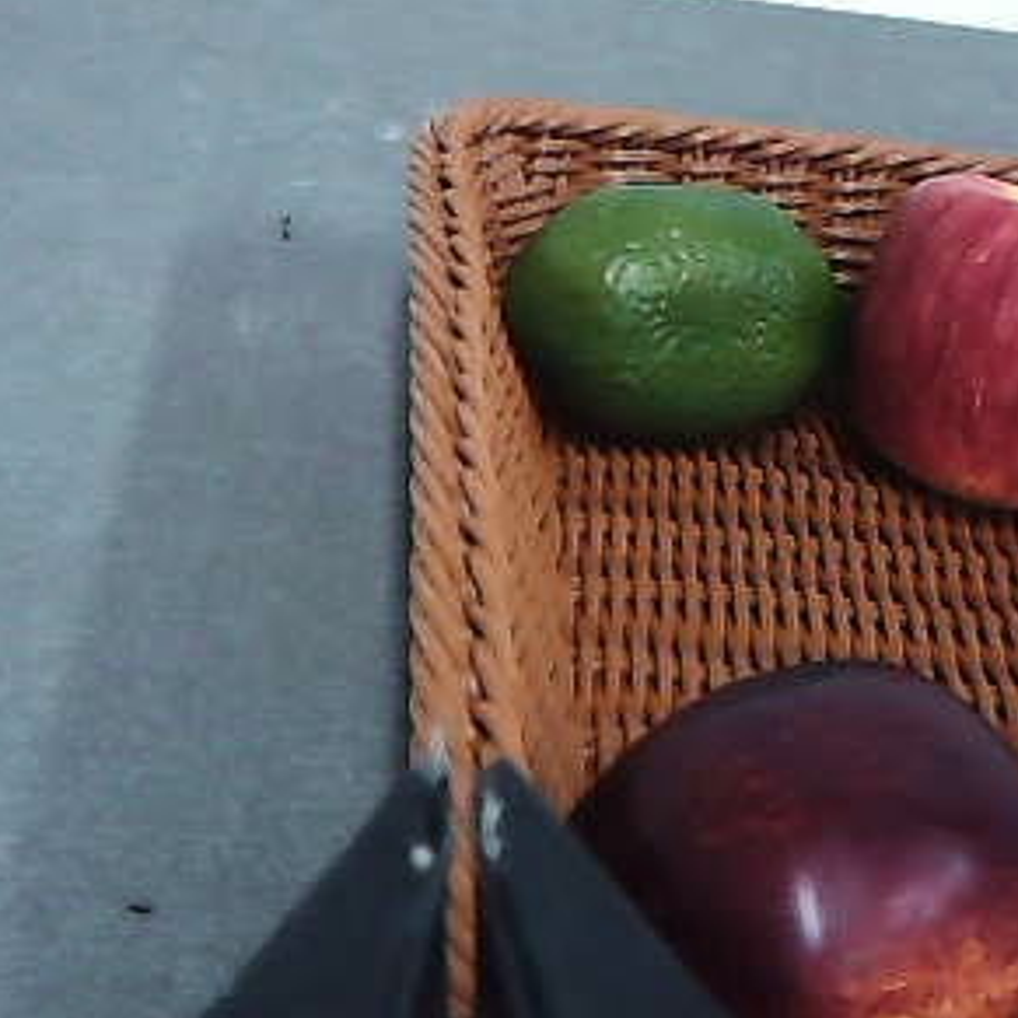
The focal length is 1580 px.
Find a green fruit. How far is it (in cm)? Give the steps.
Location: (666, 309)
Opposite edges: (671, 187), (671, 439)
Size in pixels = 439 - 187 = 252 px
True size ≈ 5.7 cm
Distance from the camera = focal length * true size / size in pixels = 1580 * 5.7 / 252 = 35.7 cm
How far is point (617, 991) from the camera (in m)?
0.090
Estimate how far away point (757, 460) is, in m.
0.376
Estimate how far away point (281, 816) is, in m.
0.276
